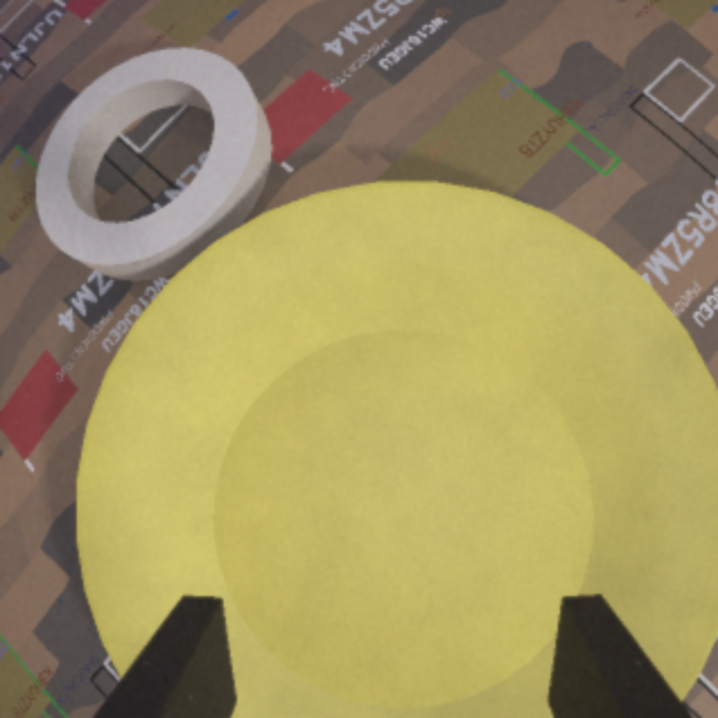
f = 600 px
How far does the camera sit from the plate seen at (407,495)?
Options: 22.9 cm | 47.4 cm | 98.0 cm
22.9 cm
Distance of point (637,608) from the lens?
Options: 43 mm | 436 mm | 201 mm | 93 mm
201 mm
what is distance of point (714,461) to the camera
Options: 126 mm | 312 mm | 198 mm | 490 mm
198 mm
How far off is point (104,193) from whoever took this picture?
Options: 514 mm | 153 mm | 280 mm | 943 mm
280 mm
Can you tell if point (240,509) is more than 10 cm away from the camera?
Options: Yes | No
Yes
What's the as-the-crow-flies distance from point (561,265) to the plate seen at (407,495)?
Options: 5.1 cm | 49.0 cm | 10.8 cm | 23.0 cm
10.8 cm
